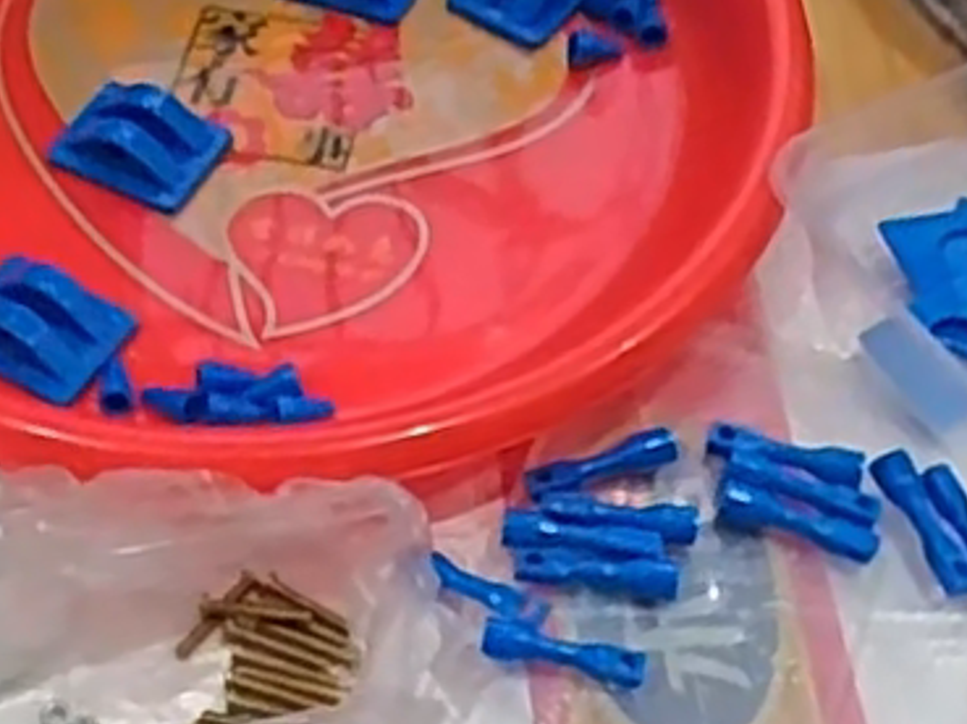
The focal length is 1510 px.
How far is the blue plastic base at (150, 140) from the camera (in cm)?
43.0
